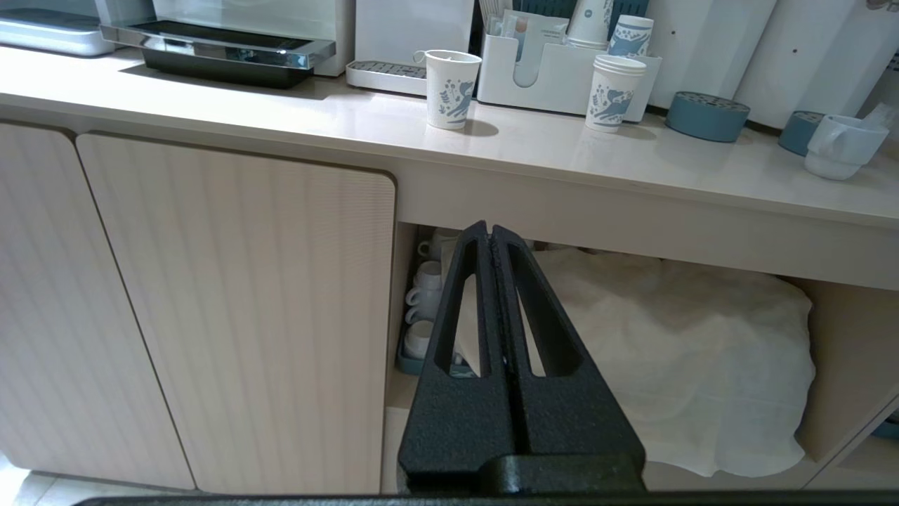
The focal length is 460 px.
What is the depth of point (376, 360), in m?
0.730
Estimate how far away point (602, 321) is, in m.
0.814
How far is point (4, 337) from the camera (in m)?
0.774
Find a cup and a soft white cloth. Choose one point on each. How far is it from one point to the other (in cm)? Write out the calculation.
Cup: at (619, 71), depth ≈ 64.5 cm
Soft white cloth: at (694, 331), depth ≈ 80.2 cm
Offset across the image ≈ 43.8 cm
Depth offset = 80.2 − 64.5 = 15.7 cm
Distance = √(offset across the image² + depth offset²) = √(43.8² + 15.7²) = 46.5 cm
